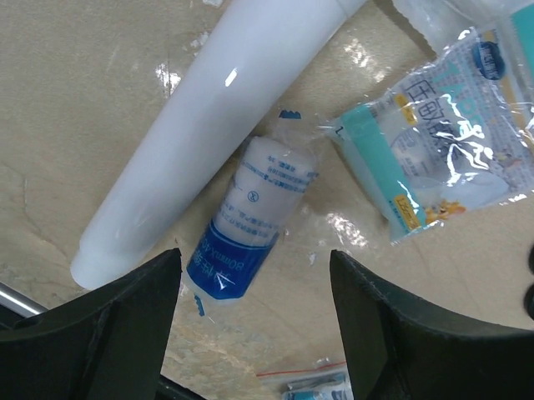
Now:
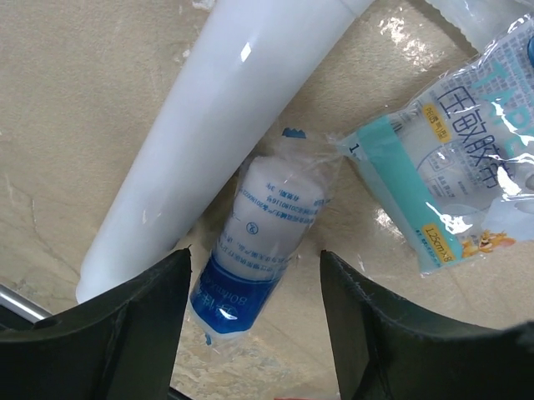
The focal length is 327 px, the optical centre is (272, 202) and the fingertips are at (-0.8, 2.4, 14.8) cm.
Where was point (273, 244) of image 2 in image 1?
[270, 211]
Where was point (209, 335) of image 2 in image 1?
[202, 306]
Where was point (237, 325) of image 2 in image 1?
[232, 291]
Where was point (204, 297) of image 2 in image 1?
[203, 265]
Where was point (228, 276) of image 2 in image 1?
[227, 242]
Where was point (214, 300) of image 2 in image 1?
[213, 267]
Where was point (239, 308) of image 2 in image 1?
[236, 274]
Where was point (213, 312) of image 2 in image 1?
[211, 279]
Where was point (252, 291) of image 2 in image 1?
[248, 256]
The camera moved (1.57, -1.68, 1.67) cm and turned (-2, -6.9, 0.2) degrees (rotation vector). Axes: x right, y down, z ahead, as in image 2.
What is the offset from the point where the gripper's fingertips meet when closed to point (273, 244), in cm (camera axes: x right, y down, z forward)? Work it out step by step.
Match in image 1: (270, 211)
Lens distortion: small
Corrected for the turn = (270, 211) rotated by (2, 6.9, -0.2) degrees = (310, 200)
Parallax in y = 200 − 244 = -44 px
Pixels from centre = 200 − 202 = -2 px
Depth = (focal length × move down − pixels from centre × move ahead) ÷ parallax = (327 × (-1.68) − (-2) × 1.67) ÷ (-44) = (-549.36 − (-3.34)) ÷ (-44) = -546.02 ÷ (-44) = 12.4 cm
Right of the camera = (x − centre x) × depth ÷ focal length = (273 − 272) × 12.4 ÷ 327 = 0.0 cm
Down from the camera = (y − centre y) × depth ÷ focal length = (244 − 202) × 12.4 ÷ 327 = 1.6 cm
From the fingertips = (right, down, depth) − fingertips = (0.0, 1.6, 12.4) − (-0.8, 2.4, 14.8) = (0.8, -0.8, -2.4) cm
Between the fingers? no
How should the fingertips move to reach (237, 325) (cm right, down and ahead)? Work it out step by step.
Match in image 1: (232, 291)
Lens distortion: small
Corrected for the turn = (232, 291) rotated by (2, 6.9, -0.2) degrees = (272, 278)
Parallax in y = 278 − 325 = -47 px
Pixels from centre = 278 − 202 = 76 px
Depth = (focal length × move down − pixels from centre × move ahead) ÷ parallax = (327 × (-1.68) − 76 × 1.67) ÷ (-47) = (-549.36 − 126.92) ÷ (-47) = -676.28 ÷ (-47) = 14.4 cm
Right of the camera = (x − centre x) × depth ÷ focal length = (237 − 272) × 14.4 ÷ 327 = -1.5 cm
Down from the camera = (y − centre y) × depth ÷ focal length = (325 − 202) × 14.4 ÷ 327 = 5.4 cm
From the fingertips = (right, down, depth) − fingertips = (-1.5, 5.4, 14.4) − (-0.8, 2.4, 14.8) = (-0.7, 3.0, -0.4) cm
Between the fingers? maybe
